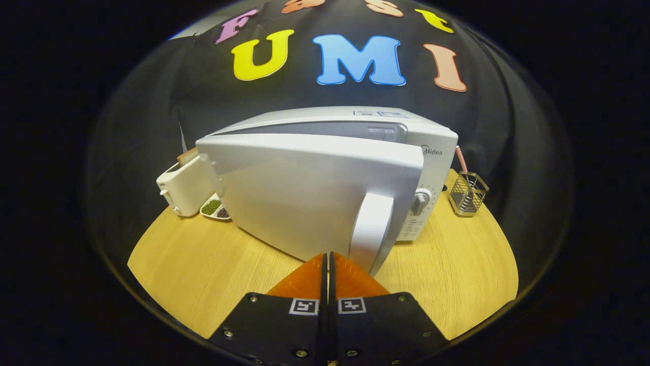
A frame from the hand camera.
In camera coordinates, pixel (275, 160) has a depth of 0.144 meters.
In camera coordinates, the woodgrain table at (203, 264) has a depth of 0.249 meters.
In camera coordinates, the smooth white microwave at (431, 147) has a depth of 0.165 meters.
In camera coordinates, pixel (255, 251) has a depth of 0.291 meters.
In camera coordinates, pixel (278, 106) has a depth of 0.559 meters.
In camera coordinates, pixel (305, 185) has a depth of 0.145 meters.
